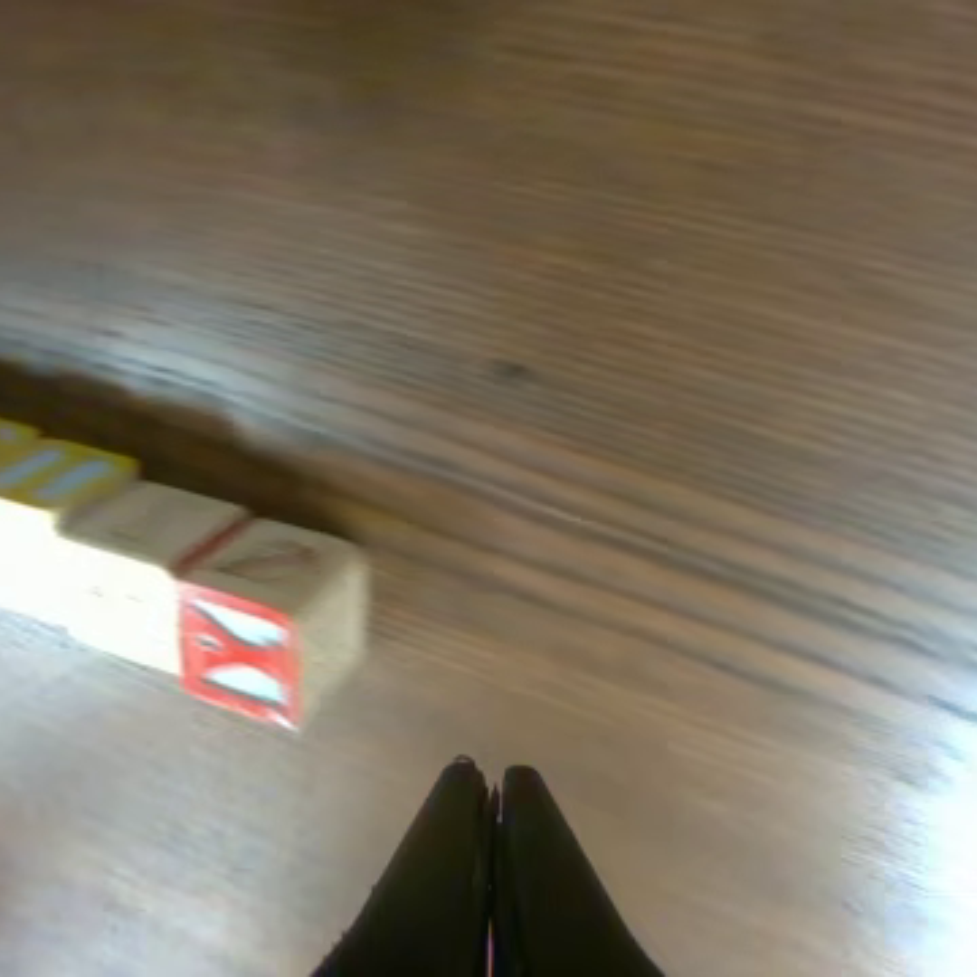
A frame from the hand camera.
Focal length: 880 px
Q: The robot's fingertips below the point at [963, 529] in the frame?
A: Yes.
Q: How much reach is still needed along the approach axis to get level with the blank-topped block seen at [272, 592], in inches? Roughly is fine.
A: Looks like 3 in.
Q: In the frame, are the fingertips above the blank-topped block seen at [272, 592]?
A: No.
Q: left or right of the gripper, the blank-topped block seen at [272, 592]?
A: For the blank-topped block seen at [272, 592], it's left.
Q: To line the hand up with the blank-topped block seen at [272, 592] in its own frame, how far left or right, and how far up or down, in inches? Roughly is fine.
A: Shift 2 in to the left and 1 in down.
